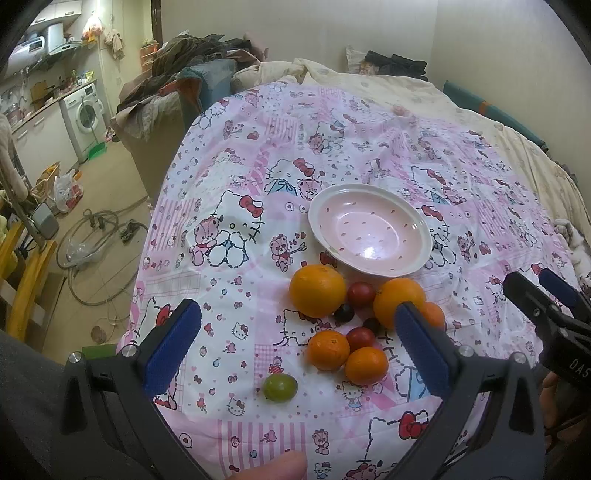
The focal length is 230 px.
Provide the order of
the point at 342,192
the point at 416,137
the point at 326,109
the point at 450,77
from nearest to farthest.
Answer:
the point at 342,192 → the point at 416,137 → the point at 326,109 → the point at 450,77

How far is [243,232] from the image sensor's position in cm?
31.2

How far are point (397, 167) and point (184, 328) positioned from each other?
536 millimetres

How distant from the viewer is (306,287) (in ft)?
0.760

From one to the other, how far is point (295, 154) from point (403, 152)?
296 mm

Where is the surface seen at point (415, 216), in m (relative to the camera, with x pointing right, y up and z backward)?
(0.204, 0.035, -0.354)

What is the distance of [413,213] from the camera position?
358 millimetres

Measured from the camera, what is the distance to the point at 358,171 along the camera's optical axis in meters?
0.431

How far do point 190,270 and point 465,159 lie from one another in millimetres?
785

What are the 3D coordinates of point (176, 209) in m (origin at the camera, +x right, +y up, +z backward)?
(-0.212, 0.048, -0.360)

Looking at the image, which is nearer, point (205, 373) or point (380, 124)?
point (205, 373)

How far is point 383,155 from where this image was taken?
48.6 centimetres

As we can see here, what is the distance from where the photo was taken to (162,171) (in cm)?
76.6

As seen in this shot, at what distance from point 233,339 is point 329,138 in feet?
1.619

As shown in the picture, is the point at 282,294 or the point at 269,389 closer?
the point at 269,389

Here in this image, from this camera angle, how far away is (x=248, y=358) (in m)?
0.202

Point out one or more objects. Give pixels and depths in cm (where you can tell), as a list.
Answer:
- pink plate (369, 232): 35.1 cm
- washing machine (85, 117)
- green grape (280, 386): 17.1 cm

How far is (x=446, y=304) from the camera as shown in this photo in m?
0.252
